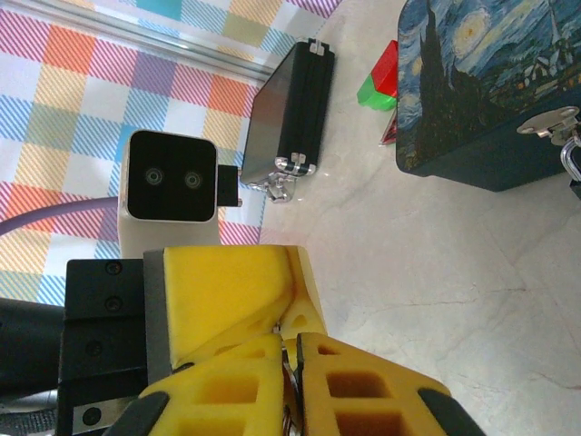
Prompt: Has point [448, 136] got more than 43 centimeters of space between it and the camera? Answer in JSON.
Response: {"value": false}

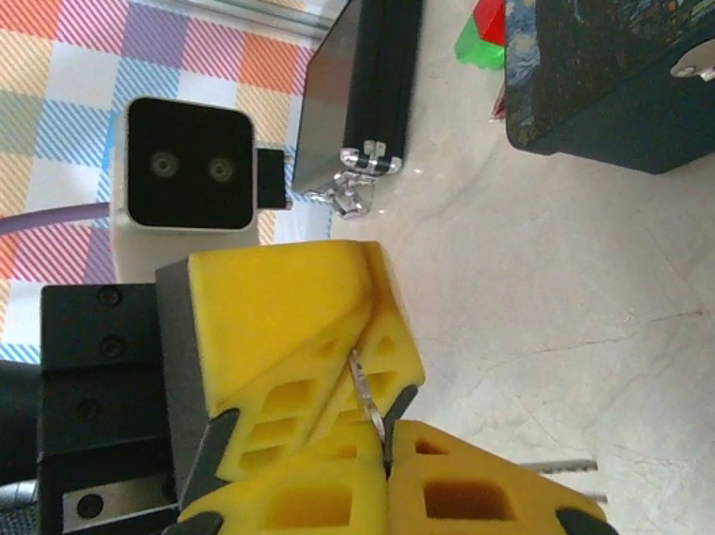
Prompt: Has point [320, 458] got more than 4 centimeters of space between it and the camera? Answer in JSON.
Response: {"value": true}

